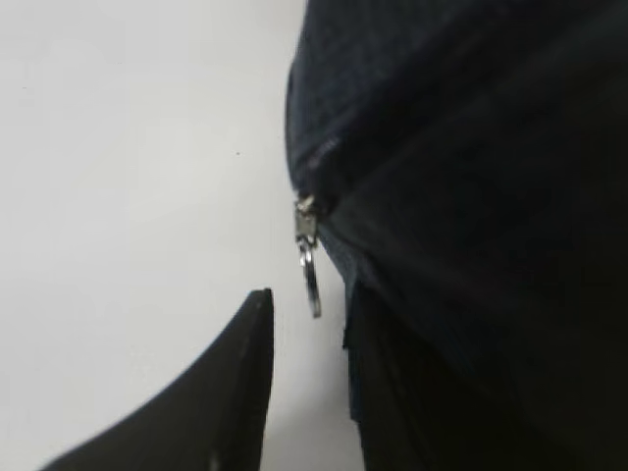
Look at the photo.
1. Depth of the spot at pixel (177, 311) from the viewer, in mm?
about 190 mm
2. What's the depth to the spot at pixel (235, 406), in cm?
about 7.0 cm
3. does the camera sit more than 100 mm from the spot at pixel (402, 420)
nope
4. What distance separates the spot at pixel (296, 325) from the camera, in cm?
about 18.8 cm
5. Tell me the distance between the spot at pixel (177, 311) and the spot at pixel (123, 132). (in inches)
about 3.4 in
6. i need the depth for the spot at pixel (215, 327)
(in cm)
about 18.7 cm
